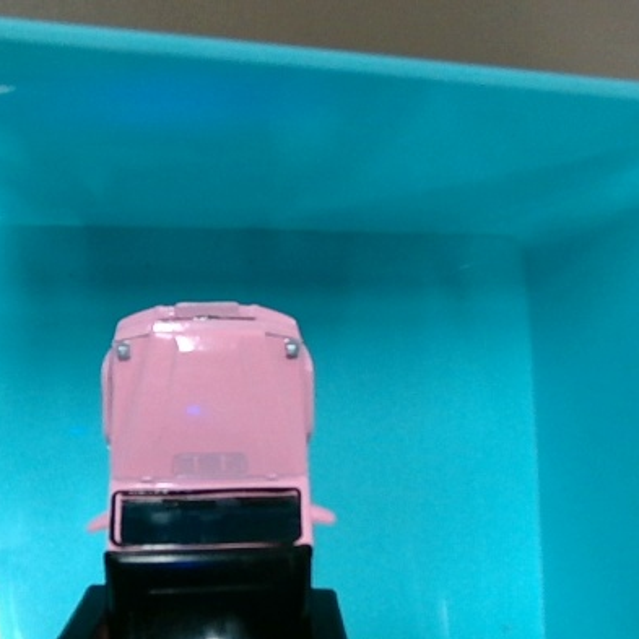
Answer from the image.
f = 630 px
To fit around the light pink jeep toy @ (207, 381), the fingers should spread 4.7 centimeters.
